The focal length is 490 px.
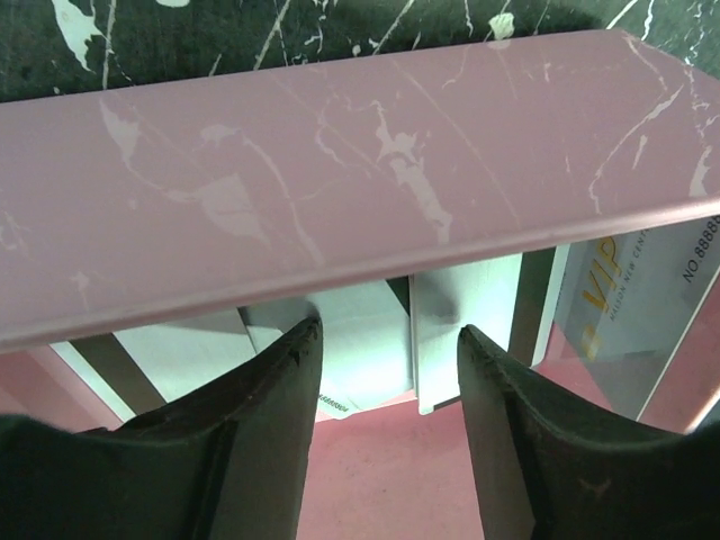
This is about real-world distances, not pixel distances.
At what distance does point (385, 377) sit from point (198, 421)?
0.111 m

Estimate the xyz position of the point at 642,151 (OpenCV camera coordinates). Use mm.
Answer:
(46, -19, 76)

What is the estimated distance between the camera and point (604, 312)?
14.5cm

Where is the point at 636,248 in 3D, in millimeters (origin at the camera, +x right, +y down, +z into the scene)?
(72, -6, 121)

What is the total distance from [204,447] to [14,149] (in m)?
0.066

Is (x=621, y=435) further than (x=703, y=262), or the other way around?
(x=703, y=262)

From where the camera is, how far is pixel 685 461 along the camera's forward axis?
0.038 m

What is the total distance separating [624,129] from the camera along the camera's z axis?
0.081 meters

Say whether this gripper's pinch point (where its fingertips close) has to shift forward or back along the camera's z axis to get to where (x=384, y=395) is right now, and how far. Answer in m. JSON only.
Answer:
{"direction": "forward", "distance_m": 0.041}

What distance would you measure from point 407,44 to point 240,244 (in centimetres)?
7.1

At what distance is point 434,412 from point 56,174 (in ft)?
0.523

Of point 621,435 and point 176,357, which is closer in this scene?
point 621,435

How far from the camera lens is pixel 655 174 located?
0.235ft

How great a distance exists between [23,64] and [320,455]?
15.2 centimetres

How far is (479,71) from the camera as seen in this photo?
3.95 inches

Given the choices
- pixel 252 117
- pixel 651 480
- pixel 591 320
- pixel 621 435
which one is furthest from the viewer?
pixel 591 320

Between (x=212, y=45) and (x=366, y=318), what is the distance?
8.8cm

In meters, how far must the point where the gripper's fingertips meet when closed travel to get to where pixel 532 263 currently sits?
0.052

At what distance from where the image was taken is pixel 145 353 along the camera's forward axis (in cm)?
15.1

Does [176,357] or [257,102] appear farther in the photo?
[176,357]

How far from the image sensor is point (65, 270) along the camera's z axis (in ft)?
0.222

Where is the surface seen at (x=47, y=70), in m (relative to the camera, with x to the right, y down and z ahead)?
(-0.063, -0.040, 0.102)

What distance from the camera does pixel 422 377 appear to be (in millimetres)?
179

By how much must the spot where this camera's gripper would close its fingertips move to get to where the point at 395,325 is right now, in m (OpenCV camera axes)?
(0.003, -0.001, 0.012)

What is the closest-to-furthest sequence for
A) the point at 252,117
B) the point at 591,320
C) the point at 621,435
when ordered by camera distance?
1. the point at 621,435
2. the point at 252,117
3. the point at 591,320

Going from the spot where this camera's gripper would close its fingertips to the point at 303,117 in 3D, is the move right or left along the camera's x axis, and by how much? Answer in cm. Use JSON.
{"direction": "left", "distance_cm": 1.9}

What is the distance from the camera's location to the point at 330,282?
63mm
